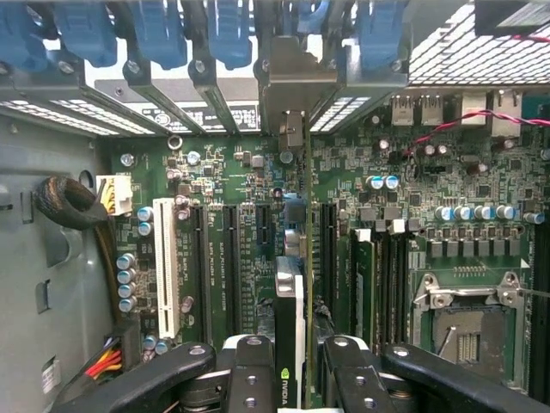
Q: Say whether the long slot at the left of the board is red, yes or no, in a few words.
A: No, it's white.
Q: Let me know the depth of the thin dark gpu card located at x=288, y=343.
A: The camera is 5.4 inches from the thin dark gpu card located at x=288, y=343.
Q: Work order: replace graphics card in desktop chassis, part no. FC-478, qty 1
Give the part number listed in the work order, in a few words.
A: Part no. FC-478
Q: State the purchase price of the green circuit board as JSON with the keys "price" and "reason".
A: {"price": null, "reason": "The photo can't show what the board cost."}
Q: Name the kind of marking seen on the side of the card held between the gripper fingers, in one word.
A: Logo
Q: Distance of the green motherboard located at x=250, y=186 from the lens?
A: That's 8.5 inches.
